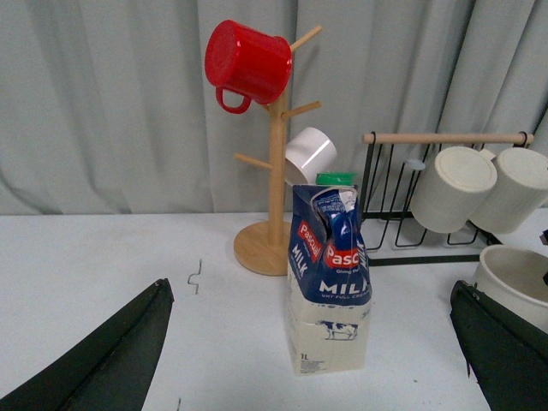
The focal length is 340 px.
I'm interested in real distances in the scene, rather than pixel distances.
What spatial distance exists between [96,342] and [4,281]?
0.51m

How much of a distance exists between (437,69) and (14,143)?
623mm

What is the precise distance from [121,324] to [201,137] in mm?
463

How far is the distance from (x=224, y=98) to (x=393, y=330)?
0.34m

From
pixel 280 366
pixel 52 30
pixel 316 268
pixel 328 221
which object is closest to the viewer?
pixel 328 221

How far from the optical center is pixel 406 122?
0.52m

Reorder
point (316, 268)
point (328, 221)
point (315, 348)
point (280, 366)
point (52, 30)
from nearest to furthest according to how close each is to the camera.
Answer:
point (328, 221), point (316, 268), point (315, 348), point (280, 366), point (52, 30)

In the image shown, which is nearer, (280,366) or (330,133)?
(280,366)

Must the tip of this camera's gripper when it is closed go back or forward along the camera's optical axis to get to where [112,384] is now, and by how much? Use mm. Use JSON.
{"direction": "back", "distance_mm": 33}

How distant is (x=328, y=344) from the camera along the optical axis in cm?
31.8

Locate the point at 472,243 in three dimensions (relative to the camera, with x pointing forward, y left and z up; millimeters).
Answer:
(527, -308, -51)

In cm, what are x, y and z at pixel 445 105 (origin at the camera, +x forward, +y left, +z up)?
(52.0, -26.3, 16.1)

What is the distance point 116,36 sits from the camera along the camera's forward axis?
0.42 meters

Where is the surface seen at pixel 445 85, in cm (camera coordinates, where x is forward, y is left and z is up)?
(50.8, -25.7, 18.8)

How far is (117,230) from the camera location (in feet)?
1.83

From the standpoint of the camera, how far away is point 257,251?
500 mm

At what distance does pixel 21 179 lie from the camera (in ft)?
1.78

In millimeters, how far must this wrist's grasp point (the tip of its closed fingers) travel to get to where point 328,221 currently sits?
153

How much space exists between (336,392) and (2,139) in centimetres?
56.2

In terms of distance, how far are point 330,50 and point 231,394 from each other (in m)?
0.42

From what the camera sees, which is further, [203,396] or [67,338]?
[67,338]

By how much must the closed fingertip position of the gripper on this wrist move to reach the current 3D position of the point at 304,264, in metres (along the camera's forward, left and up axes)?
(0.201, -0.018, -0.026)

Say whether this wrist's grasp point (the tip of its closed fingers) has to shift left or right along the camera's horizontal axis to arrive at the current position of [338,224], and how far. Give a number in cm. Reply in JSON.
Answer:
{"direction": "right", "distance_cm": 3.8}

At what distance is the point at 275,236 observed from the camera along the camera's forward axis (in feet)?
1.64

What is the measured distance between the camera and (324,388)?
33.6 cm

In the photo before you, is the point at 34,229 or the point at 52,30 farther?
the point at 34,229

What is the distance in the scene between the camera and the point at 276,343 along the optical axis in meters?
0.38
